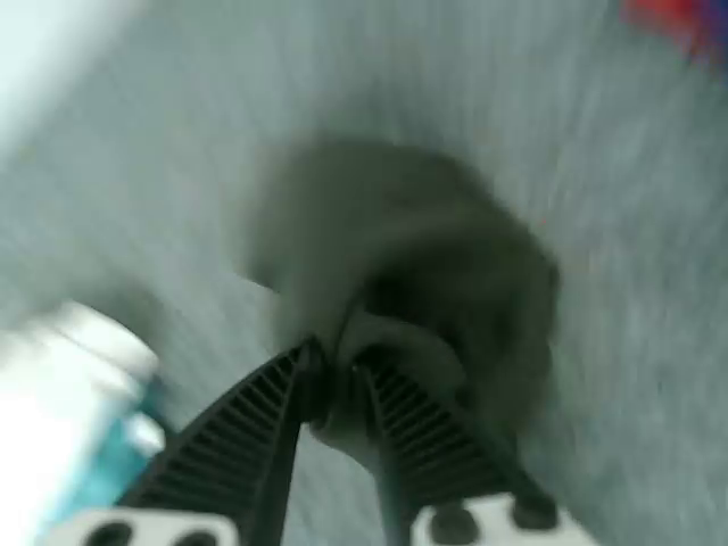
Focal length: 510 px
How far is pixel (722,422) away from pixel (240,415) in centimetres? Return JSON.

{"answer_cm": 24.9}

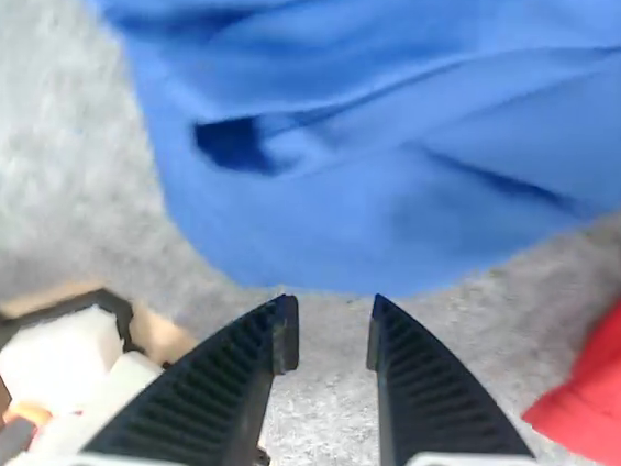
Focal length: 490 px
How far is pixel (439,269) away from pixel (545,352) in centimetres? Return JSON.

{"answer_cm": 5.3}

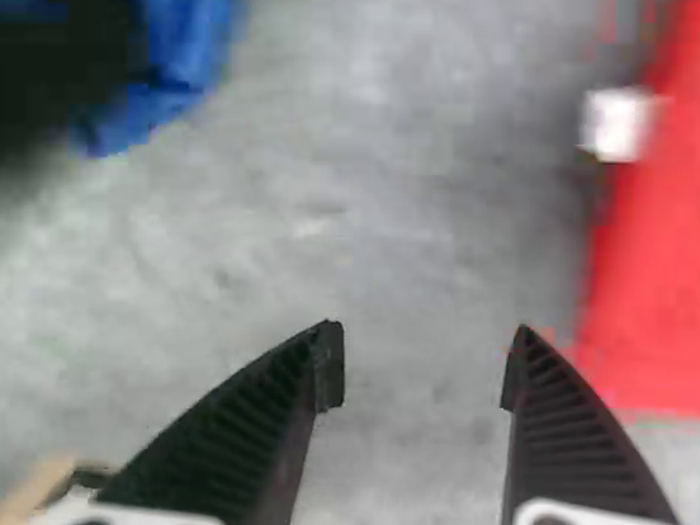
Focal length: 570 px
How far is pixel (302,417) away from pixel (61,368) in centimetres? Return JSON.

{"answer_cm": 11.4}

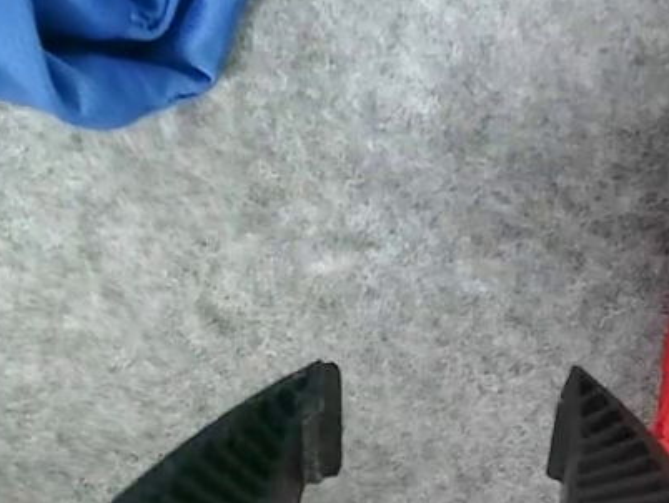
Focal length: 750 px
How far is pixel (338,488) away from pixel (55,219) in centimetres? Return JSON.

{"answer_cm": 9.6}

